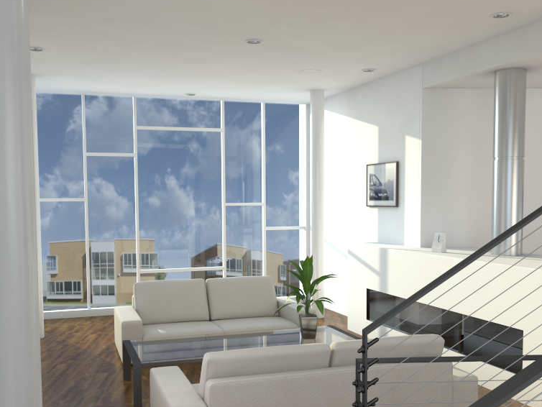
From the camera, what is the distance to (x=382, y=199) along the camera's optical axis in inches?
240

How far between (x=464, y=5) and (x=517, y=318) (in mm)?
1925

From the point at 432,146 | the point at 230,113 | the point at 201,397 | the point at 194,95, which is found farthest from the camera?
the point at 230,113

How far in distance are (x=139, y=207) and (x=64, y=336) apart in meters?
1.79

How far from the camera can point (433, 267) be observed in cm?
480

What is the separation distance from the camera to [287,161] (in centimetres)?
775

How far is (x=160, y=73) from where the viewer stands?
5818 mm

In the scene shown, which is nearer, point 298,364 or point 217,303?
point 298,364

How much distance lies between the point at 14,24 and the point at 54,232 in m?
5.22

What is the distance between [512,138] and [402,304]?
119 inches

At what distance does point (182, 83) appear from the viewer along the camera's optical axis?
6327mm

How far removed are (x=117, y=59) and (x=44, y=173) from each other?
215 centimetres

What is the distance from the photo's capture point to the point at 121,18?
4058 mm

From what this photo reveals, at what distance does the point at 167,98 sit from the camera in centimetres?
726

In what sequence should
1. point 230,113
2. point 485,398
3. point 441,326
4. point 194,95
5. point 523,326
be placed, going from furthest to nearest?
point 230,113 > point 194,95 > point 441,326 > point 523,326 > point 485,398

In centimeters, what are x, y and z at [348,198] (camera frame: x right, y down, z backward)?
(83, -5, -680)

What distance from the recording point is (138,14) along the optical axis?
13.0 ft

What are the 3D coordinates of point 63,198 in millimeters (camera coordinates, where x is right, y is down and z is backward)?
(-2239, -56, -6874)

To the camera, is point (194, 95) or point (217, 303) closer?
point (217, 303)

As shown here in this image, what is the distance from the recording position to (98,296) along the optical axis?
276 inches

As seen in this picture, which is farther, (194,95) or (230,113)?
(230,113)

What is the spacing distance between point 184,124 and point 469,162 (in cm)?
327

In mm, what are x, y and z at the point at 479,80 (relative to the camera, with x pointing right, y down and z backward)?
(1659, -973, -5182)
